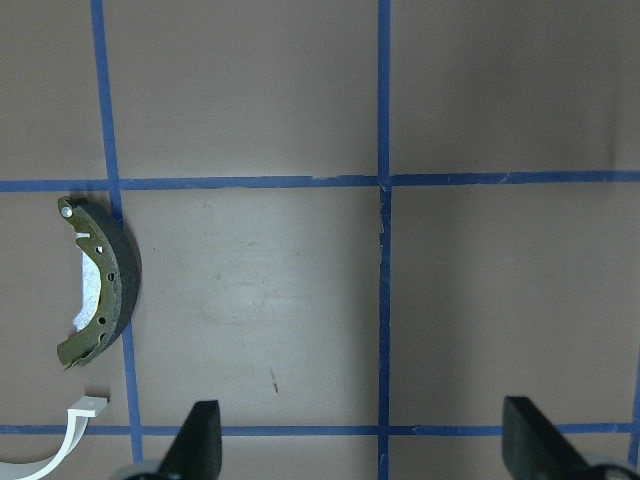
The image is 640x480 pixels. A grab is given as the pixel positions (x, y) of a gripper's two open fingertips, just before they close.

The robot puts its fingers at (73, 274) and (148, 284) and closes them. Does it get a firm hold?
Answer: Yes

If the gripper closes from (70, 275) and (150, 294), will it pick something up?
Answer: Yes

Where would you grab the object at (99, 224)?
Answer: [[72, 280], [148, 283]]

